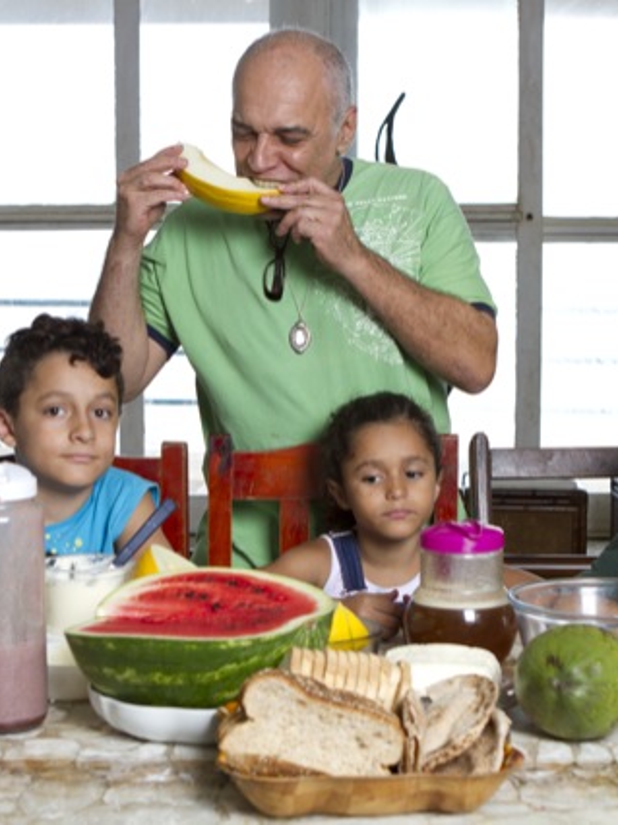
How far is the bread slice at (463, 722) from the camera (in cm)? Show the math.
Opposite edges: (454, 676), (454, 760)
Actual size ~ 7.6 cm
Size in the image = 760 - 676 = 84 px
Focal length ~ 1470 px
Distance from the camera = focal length * actual size / size in the image = 1470 * 7.6 / 84 = 133.0 cm
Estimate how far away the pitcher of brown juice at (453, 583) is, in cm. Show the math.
Opposite edges: (459, 522), (459, 645)
Actual size ~ 13.6 cm
Size in the image = 645 - 522 = 123 px
Distance from the camera = focal length * actual size / size in the image = 1470 * 13.6 / 123 = 162.5 cm
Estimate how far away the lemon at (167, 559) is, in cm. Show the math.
Opposite edges: (132, 574), (195, 565)
Actual size ~ 7.4 cm
Size in the image = sqrt((195 - 132)**2 + (574 - 565)**2) = 64 px
Distance from the camera = focal length * actual size / size in the image = 1470 * 7.4 / 64 = 170.0 cm
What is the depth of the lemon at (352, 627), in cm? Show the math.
Opposite edges: (341, 603), (341, 649)
Actual size ~ 5.3 cm
Size in the image = 649 - 603 = 46 px
Distance from the camera = focal length * actual size / size in the image = 1470 * 5.3 / 46 = 169.4 cm
